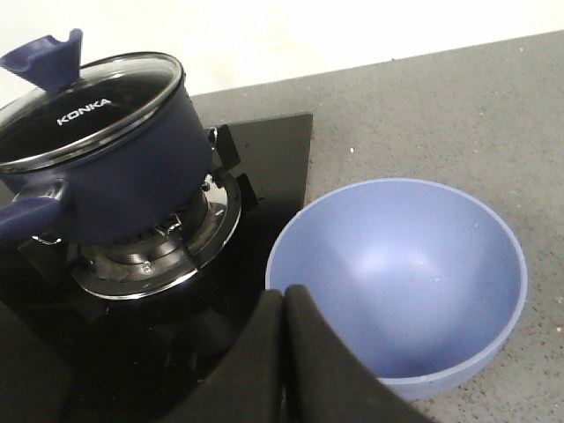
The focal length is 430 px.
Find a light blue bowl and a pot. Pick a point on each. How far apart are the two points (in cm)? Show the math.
Light blue bowl: at (410, 266), depth ≈ 32.6 cm
Pot: at (107, 147), depth ≈ 29.1 cm
Gap across the image ≈ 23.0 cm
Depth gap = 32.6 - 29.1 = 3.5 cm
Straight-line distance = √(gap across the image² + depth gap²) = √(23.0² + 3.5²) = 23.3 cm
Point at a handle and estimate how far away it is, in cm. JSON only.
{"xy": [48, 62], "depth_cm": 32.1}
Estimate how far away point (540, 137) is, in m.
0.411
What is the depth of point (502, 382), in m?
0.266
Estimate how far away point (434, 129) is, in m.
0.458
